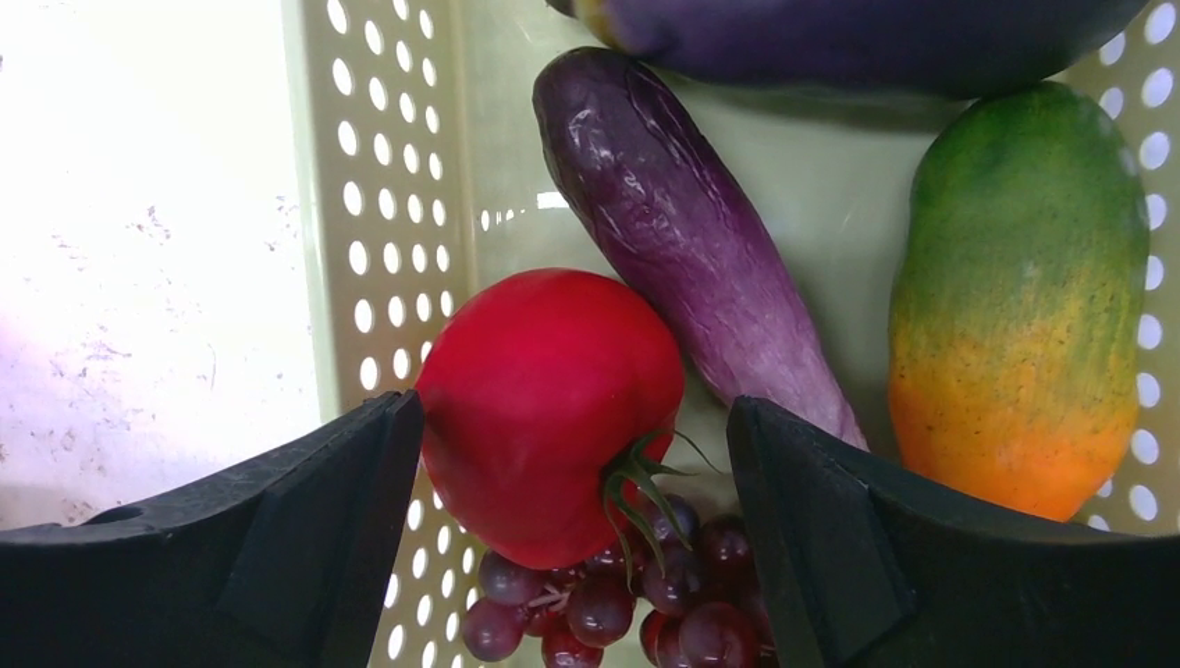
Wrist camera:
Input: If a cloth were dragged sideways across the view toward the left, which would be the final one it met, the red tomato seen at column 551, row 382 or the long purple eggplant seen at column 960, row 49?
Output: the red tomato
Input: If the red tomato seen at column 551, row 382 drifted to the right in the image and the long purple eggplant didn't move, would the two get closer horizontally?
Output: yes
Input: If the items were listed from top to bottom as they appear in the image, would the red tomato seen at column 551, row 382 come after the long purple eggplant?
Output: yes
